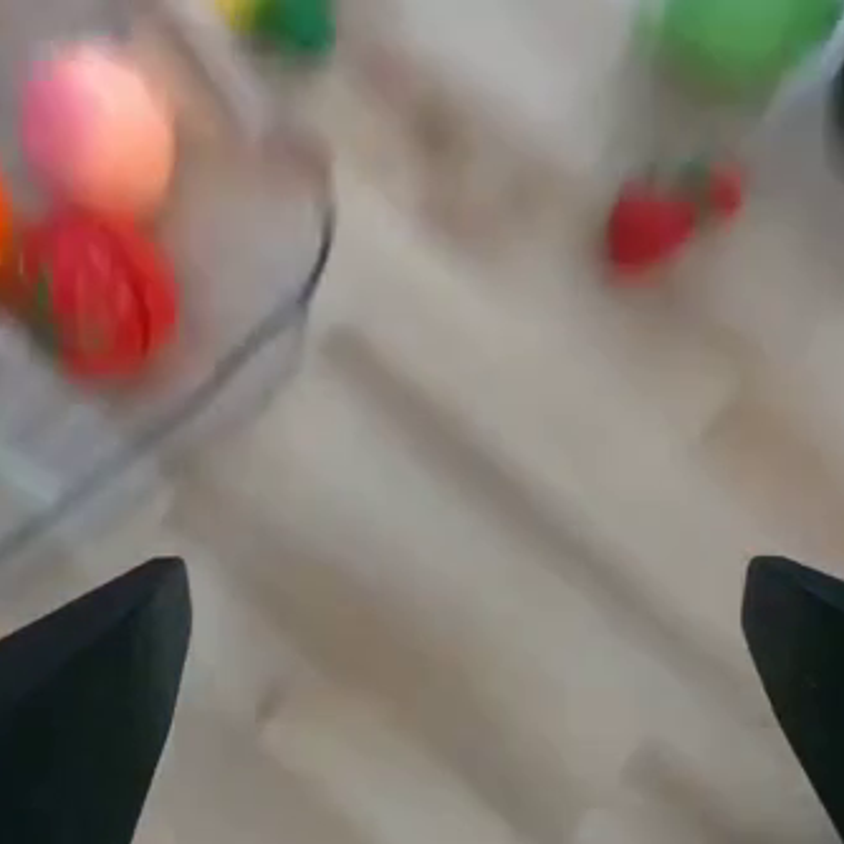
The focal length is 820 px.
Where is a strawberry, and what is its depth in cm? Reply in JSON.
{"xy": [650, 218], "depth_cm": 29.4}
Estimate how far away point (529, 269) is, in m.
0.314
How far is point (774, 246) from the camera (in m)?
0.322
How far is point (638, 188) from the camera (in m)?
0.301
